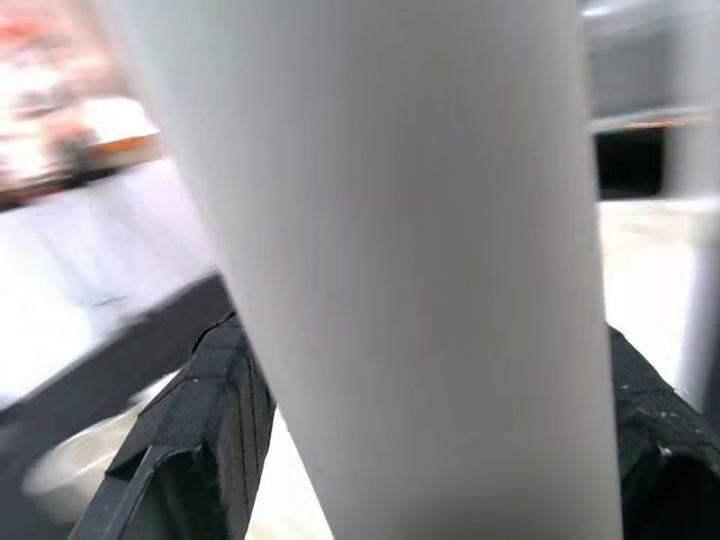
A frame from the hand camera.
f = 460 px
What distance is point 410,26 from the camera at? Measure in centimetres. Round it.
Around 4 cm.
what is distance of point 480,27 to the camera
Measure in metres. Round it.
Around 0.04 m.
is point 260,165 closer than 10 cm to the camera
Yes.
